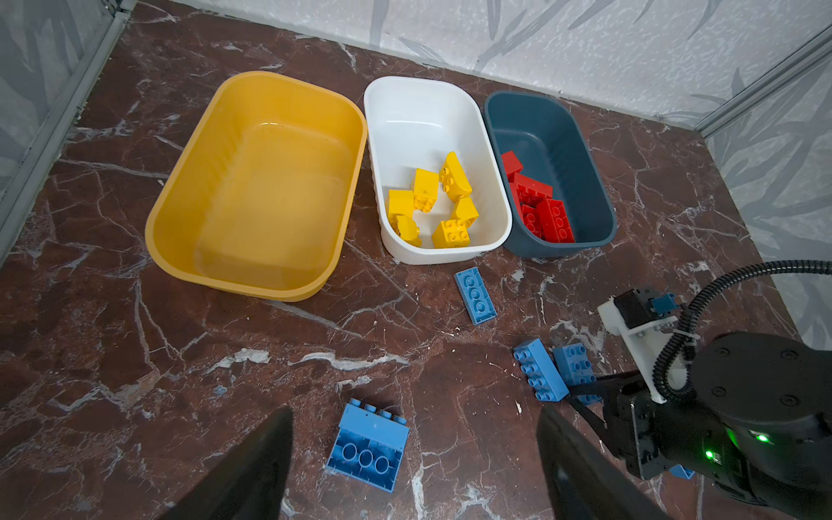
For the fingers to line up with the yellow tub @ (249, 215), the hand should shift 0.187 m to the left.
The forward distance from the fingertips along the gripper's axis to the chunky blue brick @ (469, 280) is 0.262 m.
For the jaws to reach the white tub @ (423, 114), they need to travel 0.020 m to the right, 0.073 m up and 0.430 m forward.
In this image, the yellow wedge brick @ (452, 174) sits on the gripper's right.
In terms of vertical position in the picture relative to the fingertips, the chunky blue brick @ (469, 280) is further up.
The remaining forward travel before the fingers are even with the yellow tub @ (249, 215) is 0.265 m.
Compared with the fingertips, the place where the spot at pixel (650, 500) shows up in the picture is lower.
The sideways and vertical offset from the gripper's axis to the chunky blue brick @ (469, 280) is 0.075 m to the right and 0.104 m down.
